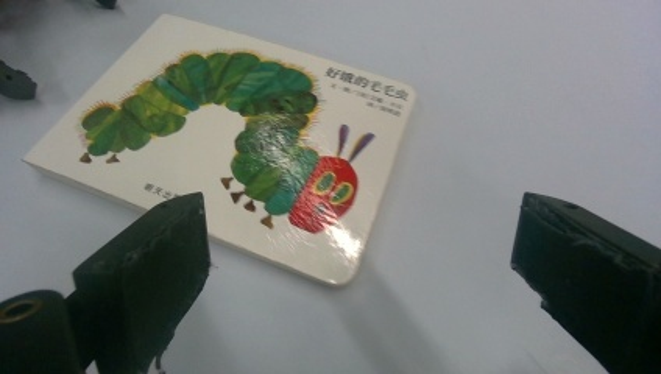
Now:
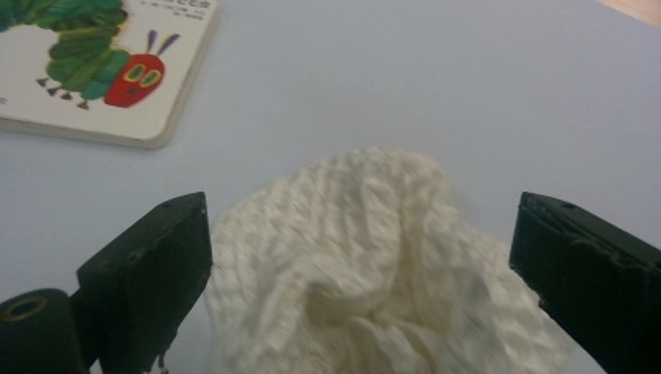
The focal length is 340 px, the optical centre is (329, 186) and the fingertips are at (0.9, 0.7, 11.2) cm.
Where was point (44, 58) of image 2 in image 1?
[230, 150]
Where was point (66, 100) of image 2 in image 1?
[249, 211]
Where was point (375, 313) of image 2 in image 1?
out of view
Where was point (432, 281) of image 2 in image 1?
out of view
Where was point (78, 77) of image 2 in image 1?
[263, 180]
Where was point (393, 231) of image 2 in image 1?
out of view
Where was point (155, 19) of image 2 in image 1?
[346, 110]
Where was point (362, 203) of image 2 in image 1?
out of view
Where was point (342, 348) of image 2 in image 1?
out of view
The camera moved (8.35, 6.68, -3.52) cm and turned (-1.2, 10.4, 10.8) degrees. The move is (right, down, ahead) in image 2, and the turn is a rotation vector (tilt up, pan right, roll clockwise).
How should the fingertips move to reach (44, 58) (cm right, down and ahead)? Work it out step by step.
Match in image 1: (230, 150)
Lens distortion: small
With the camera's turn undone = (230, 150) rotated by (1.2, -10.4, -10.8) degrees = (152, 167)
Shift in y = 167 - 58 = 109 px
Pixels from centre = 167 - 186 = -19 px
Depth = (focal length × move down - pixels from centre × move ahead) / shift = (340 × 6.68 - (-19) × (-3.52)) / 109 = (2271.2 - 66.88) / 109 = 2204.32 / 109 = 20.2 cm
Right of the camera ≈ -17.1 cm
Down from the camera ≈ -7.7 cm
From the fingertips = (right, down, depth) - fingertips = (-17.1, -7.7, 20.2) - (0.9, 0.7, 11.2) = (-18.0, -8.4, 9.0) cm
Would the fingertips close on that exact spot? no
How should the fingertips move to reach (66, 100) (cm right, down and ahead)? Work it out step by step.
Match in image 1: (249, 211)
Lens distortion: small
With the camera's turn undone = (249, 211) rotated by (1.2, -10.4, -10.8) degrees = (187, 227)
Shift in y = 227 - 100 = 127 px
Pixels from centre = 227 - 186 = 41 px
Depth = (focal length × move down - pixels from centre × move ahead) / shift = (340 × 6.68 - 41 × (-3.52)) / 127 = (2271.2 - (-144.32)) / 127 = 2415.52 / 127 = 19.0 cm
Right of the camera ≈ -14.9 cm
Down from the camera ≈ -4.9 cm
From the fingertips = (right, down, depth) - fingertips = (-14.9, -4.9, 19.0) - (0.9, 0.7, 11.2) = (-15.8, -5.6, 7.8) cm
Would the fingertips close on that exact spot? no
